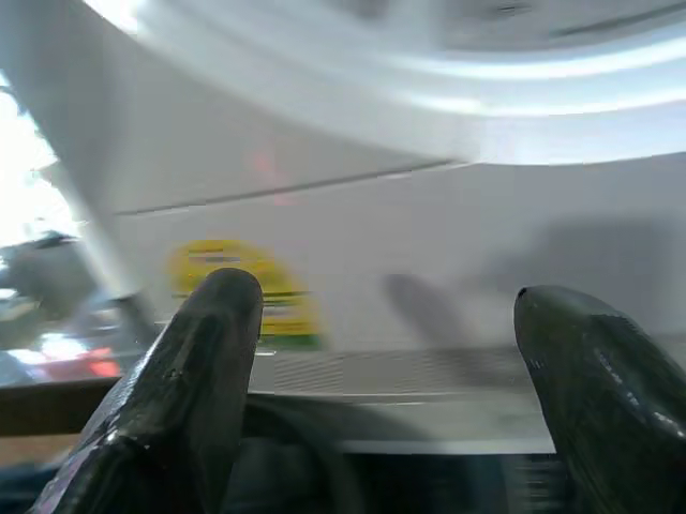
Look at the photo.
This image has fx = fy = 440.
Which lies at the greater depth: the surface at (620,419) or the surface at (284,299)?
surface at (284,299)
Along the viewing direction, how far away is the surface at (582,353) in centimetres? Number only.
7.0
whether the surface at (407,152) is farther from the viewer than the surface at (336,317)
no
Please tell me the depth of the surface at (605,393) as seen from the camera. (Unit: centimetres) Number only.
6.5
